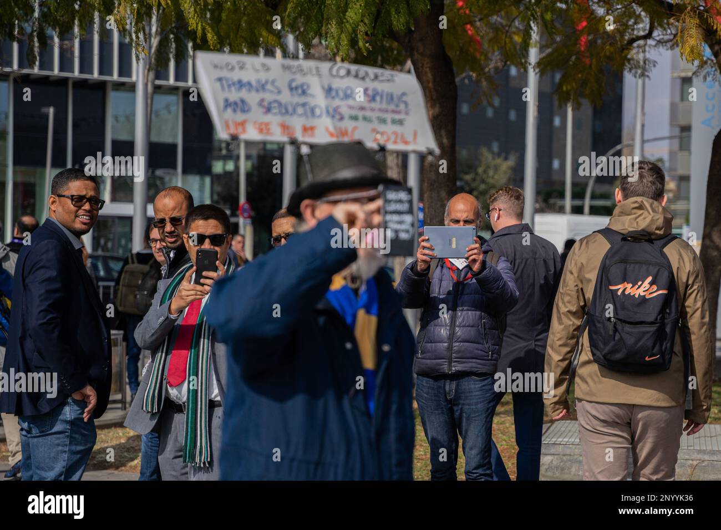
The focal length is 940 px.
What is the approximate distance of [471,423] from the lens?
522 centimetres

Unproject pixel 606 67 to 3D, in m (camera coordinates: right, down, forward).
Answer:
(3.45, -2.76, 13.21)

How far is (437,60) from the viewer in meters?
8.67

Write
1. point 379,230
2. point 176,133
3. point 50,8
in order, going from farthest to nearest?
point 176,133
point 50,8
point 379,230

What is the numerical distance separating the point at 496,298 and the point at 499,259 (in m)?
0.44

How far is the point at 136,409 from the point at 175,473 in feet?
1.18

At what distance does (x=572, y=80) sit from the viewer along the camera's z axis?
1088 cm

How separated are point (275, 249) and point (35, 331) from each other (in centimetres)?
239

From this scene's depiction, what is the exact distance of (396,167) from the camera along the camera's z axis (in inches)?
580

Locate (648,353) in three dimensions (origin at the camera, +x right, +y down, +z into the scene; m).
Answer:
(1.33, 0.41, 4.35)

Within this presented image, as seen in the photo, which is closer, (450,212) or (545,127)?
(450,212)

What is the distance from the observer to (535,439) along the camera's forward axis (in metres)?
5.76

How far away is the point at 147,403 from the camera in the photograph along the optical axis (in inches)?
173

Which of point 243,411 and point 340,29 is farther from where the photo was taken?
point 340,29

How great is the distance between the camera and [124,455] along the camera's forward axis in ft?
26.1

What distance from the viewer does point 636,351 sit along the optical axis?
436 centimetres

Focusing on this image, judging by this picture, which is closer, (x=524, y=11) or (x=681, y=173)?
(x=524, y=11)

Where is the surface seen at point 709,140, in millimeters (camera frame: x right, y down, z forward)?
(5212, -1862, 14102)

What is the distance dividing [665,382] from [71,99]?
33.7 meters

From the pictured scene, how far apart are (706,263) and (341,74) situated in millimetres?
8990

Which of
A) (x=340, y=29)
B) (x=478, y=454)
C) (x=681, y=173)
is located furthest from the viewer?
(x=681, y=173)

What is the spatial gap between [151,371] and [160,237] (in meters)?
1.10

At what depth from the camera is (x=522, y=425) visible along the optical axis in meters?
5.77
